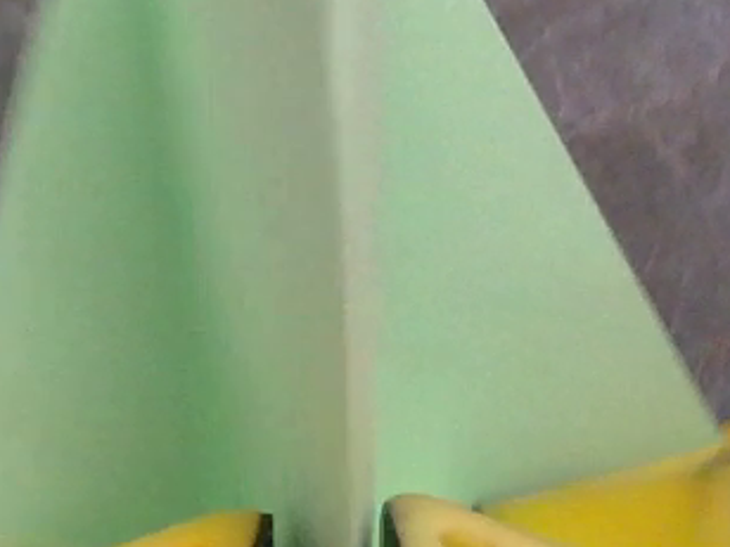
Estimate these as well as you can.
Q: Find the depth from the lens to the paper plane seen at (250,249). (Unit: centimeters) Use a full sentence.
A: The paper plane seen at (250,249) appears at a camera distance of 14.9 cm.
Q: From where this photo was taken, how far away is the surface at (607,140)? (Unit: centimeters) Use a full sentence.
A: The estimated depth of the surface at (607,140) from the camera is 19.9 cm.
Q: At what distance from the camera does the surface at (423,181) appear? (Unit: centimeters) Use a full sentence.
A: Measured from the camera, the surface at (423,181) is 17.2 cm away.
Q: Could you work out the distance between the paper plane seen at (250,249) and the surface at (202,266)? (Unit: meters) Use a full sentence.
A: Between the paper plane seen at (250,249) and the surface at (202,266), the distance is 0.008 m.
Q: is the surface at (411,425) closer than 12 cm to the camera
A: No.
